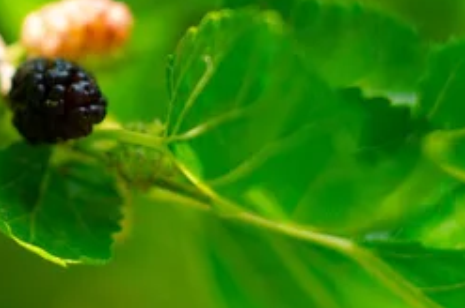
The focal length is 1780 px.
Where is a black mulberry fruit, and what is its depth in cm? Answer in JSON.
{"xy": [55, 100], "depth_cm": 20.4}
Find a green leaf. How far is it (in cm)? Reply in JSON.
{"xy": [287, 130], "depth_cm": 20.8}
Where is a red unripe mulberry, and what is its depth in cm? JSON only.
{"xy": [78, 27], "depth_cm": 22.6}
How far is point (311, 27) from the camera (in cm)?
22.9
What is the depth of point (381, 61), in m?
0.226
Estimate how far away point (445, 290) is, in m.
0.203
